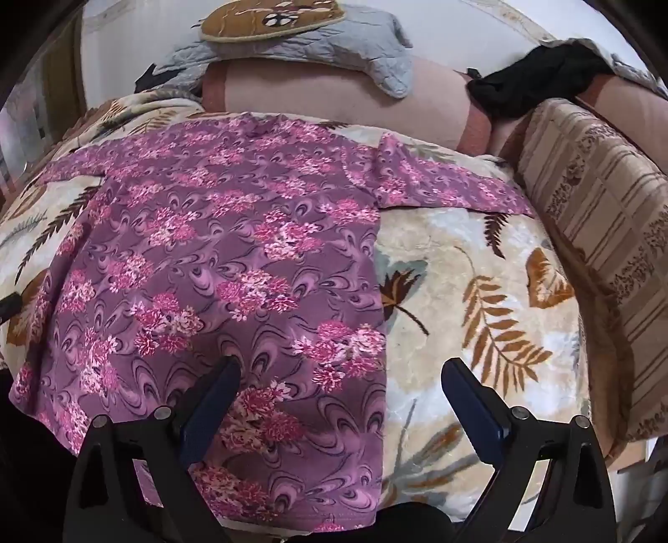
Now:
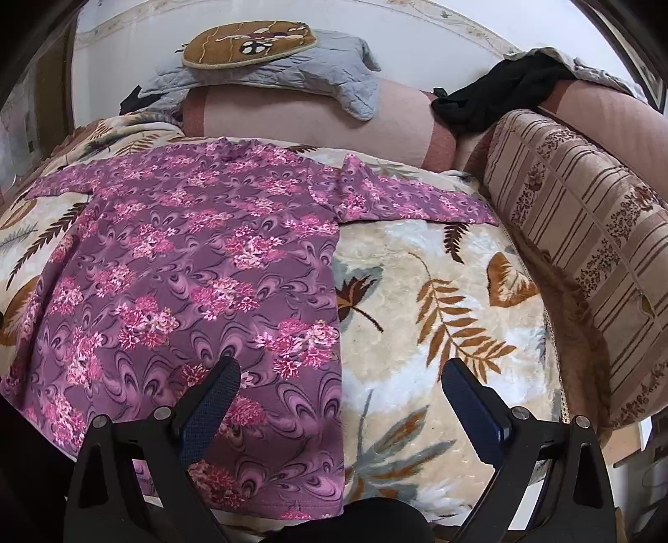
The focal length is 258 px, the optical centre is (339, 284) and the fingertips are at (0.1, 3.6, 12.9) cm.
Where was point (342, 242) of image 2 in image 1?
[382, 230]
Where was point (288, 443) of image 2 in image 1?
[328, 459]
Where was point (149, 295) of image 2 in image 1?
[168, 292]
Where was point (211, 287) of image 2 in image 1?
[239, 281]
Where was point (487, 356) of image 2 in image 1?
[525, 363]
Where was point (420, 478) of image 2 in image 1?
[452, 486]
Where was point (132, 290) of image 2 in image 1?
[149, 286]
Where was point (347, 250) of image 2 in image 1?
[388, 239]
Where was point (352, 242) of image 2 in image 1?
[393, 231]
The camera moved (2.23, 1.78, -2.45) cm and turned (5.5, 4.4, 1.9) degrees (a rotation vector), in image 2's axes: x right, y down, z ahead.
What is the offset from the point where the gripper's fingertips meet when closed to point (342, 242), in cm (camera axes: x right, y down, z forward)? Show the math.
Same point in image 1: (382, 230)
Lens distortion: too large to triangulate
Depth ≈ 32.0 cm
Right of the camera = (x - centre x) × depth / focal length = (342 - 339) × 32.0 / 258 = 0.4 cm
Down from the camera = (y - centre y) × depth / focal length = (242 - 284) × 32.0 / 258 = -5.2 cm
From the fingertips = (right, down, depth) - fingertips = (0.4, -5.2, 32.0) - (0.1, 3.6, 12.9) = (0.3, -8.8, 19.1) cm
Is that point where the fingertips would close? no
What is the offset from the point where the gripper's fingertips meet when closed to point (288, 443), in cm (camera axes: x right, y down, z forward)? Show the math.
Same point in image 1: (328, 459)
Lens distortion: too large to triangulate
Depth ≈ 15.8 cm
Right of the camera ≈ -3.7 cm
Down from the camera ≈ 11.4 cm
From the fingertips = (right, down, depth) - fingertips = (-3.7, 11.4, 15.8) - (0.1, 3.6, 12.9) = (-3.8, 7.8, 2.9) cm
Is that point where the fingertips would close? no
